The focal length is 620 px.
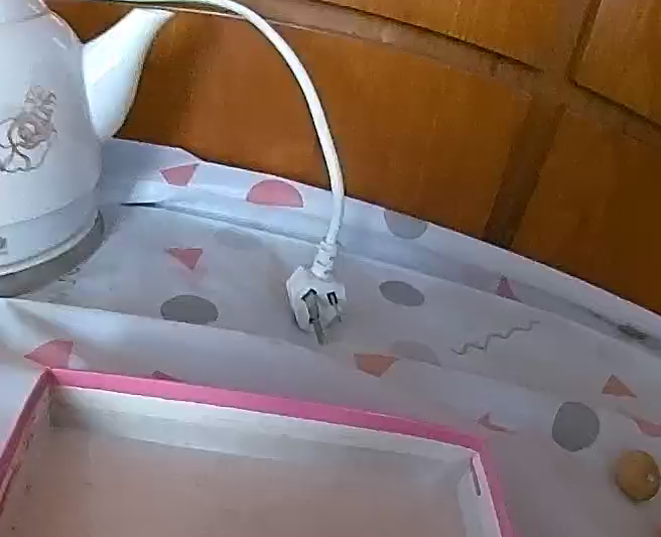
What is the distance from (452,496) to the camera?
0.252m

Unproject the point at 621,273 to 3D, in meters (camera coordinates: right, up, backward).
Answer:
(0.236, 0.009, -0.465)

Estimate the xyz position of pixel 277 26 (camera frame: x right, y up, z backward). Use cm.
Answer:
(-2.9, 16.8, -40.3)

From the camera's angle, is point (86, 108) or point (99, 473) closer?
point (99, 473)

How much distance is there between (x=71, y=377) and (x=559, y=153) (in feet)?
1.195

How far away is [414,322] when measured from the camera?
1.234 feet

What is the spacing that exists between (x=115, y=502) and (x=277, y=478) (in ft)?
0.219

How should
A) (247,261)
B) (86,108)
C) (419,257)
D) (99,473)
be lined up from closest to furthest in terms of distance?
(99,473)
(86,108)
(247,261)
(419,257)

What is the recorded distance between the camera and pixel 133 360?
269 millimetres

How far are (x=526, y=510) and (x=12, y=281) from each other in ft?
0.958

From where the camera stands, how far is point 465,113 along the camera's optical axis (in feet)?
1.391

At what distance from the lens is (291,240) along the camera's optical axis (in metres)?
0.421

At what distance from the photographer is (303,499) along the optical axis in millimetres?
233

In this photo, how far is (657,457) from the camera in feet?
1.059

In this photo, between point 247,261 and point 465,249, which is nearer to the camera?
point 247,261

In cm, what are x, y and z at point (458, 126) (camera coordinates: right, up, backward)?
(9.2, 10.4, -42.9)

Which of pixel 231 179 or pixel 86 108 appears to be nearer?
pixel 86 108

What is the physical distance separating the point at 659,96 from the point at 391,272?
0.246 metres

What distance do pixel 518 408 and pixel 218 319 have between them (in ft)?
0.553

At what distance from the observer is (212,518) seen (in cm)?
21.3

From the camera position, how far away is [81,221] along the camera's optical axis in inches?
13.49

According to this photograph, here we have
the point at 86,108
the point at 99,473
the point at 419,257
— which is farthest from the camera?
the point at 419,257

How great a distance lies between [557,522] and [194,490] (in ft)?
0.573
